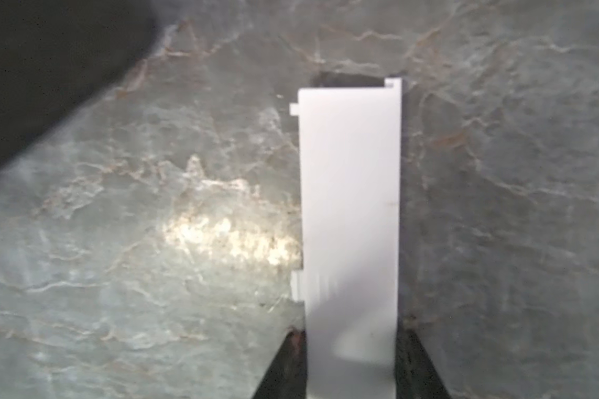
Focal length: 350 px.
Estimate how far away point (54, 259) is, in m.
0.108
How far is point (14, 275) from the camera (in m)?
0.111
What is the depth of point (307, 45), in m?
0.087
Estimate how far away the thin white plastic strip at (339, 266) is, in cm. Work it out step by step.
Real size ≈ 2.5 cm
Endpoints: (303, 266), (397, 267)
Size in pixels = √((397 - 303)² + (267 - 266)²) = 94 px
Depth = focal length × real size / size in pixels = 350 × 2.5 / 94 = 9.3 cm
